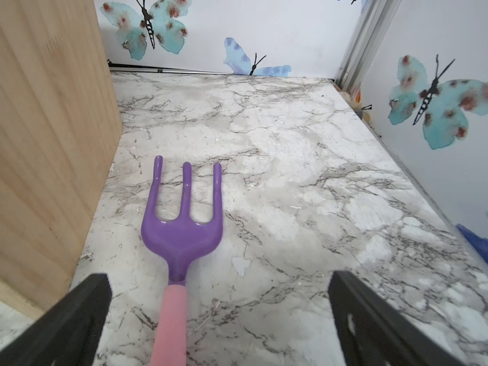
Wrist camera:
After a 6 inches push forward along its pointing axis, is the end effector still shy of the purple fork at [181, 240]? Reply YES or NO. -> NO
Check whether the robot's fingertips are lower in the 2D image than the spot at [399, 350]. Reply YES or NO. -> NO.
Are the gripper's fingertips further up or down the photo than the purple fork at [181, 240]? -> In the photo, the gripper's fingertips appear further down.
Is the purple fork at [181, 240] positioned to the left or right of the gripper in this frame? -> In this image, the purple fork at [181, 240] sits on the gripper's left.
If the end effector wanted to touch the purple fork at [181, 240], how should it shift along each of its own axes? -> The fingertips will meet the purple fork at [181, 240] after a gripper-frame move of 1.2 inches left, 2.2 inches down and 3.1 inches forward.
